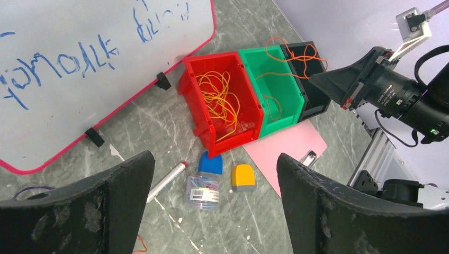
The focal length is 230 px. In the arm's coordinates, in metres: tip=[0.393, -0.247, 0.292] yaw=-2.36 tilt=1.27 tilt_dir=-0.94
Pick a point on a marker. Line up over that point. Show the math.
Marker: pixel (178, 169)
Spot straight below the gripper: (149, 188)
Error right in the image: about 0.045 m
Error up in the image: about 0.036 m
Image right, in the arm's axes = (cos(yaw), sin(yaw)) = (cos(-2.36), sin(-2.36)) = (-0.710, -0.704)
Image up, in the arm's axes = (-sin(yaw), cos(yaw)) = (0.704, -0.710)
Move = error right * image right + error up * image up = 0.045 * (-0.710, -0.704) + 0.036 * (0.704, -0.710) = (-0.007, -0.057) m
Goal = tip + move = (0.393, -0.247) + (-0.007, -0.057) = (0.386, -0.304) m
Length of the move = sqrt((-0.007)^2 + (-0.057)^2) = 0.057 m
Lined up before moving (within 0.02 m)? 0.057 >= 0.02, so no
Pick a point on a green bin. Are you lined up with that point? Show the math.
Green bin: pixel (273, 87)
Spot straight below the gripper: (149, 188)
Error right in the image: about 0.259 m
Error up in the image: about 0.251 m
Image right, in the arm's axes = (cos(yaw), sin(yaw)) = (cos(-2.36), sin(-2.36)) = (-0.710, -0.704)
Image up, in the arm's axes = (-sin(yaw), cos(yaw)) = (0.704, -0.710)
Move = error right * image right + error up * image up = 0.259 * (-0.710, -0.704) + 0.251 * (0.704, -0.710) = (-0.007, -0.361) m
Goal = tip + move = (0.393, -0.247) + (-0.007, -0.361) = (0.386, -0.608) m
Length of the move = sqrt((-0.007)^2 + (-0.361)^2) = 0.361 m
Lined up (within 0.02 m)? 0.361 >= 0.02, so no
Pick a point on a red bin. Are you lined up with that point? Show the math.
Red bin: pixel (220, 63)
Spot straight below the gripper: (149, 188)
Error right in the image: about 0.099 m
Error up in the image: about 0.243 m
Image right, in the arm's axes = (cos(yaw), sin(yaw)) = (cos(-2.36), sin(-2.36)) = (-0.710, -0.704)
Image up, in the arm's axes = (-sin(yaw), cos(yaw)) = (0.704, -0.710)
Move = error right * image right + error up * image up = 0.099 * (-0.710, -0.704) + 0.243 * (0.704, -0.710) = (0.101, -0.242) m
Goal = tip + move = (0.393, -0.247) + (0.101, -0.242) = (0.494, -0.489) m
Length of the move = sqrt(0.101^2 + (-0.242)^2) = 0.262 m
Lined up (within 0.02 m)? 0.262 >= 0.02, so no
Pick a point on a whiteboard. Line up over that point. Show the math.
Whiteboard: pixel (88, 50)
Spot straight below the gripper: (149, 188)
Error right in the image: about -0.116 m
Error up in the image: about 0.163 m
Image right, in the arm's axes = (cos(yaw), sin(yaw)) = (cos(-2.36), sin(-2.36)) = (-0.710, -0.704)
Image up, in the arm's axes = (-sin(yaw), cos(yaw)) = (0.704, -0.710)
Move = error right * image right + error up * image up = -0.116 * (-0.710, -0.704) + 0.163 * (0.704, -0.710) = (0.197, -0.034) m
Goal = tip + move = (0.393, -0.247) + (0.197, -0.034) = (0.590, -0.281) m
Length of the move = sqrt(0.197^2 + (-0.034)^2) = 0.200 m
Lined up before moving (within 0.02 m)? 0.200 >= 0.02, so no
